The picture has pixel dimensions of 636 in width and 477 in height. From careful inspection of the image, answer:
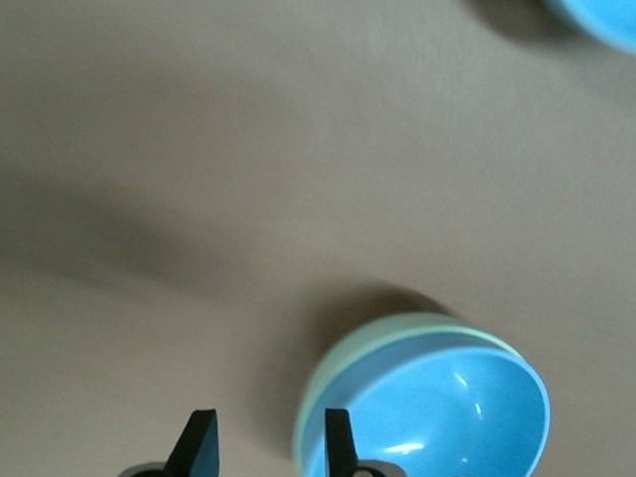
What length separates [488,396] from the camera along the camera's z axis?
29.9 cm

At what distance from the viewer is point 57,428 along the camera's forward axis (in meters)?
0.31

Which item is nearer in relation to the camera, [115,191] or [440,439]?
[115,191]

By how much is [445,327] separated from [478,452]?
0.327 ft

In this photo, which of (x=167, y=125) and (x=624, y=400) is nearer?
(x=167, y=125)

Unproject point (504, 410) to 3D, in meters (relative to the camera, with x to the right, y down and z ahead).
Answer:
(0.106, 0.098, 0.294)

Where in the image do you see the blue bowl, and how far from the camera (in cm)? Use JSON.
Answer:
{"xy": [437, 431], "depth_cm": 31.3}

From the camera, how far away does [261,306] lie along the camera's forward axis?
295 mm

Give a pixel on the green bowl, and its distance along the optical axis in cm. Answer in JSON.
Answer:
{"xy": [333, 378], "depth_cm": 25.2}

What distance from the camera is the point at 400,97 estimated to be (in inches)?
10.43

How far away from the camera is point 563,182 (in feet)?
0.96

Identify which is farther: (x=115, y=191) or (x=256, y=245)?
(x=256, y=245)

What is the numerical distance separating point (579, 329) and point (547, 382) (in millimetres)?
42

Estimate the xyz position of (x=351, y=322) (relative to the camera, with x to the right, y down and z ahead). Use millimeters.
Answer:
(20, 50, 306)

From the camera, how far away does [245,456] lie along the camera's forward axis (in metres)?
0.33

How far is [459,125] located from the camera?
27.4cm

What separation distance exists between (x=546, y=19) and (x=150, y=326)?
0.27 metres

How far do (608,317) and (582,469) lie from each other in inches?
4.97

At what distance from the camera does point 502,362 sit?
0.28 m
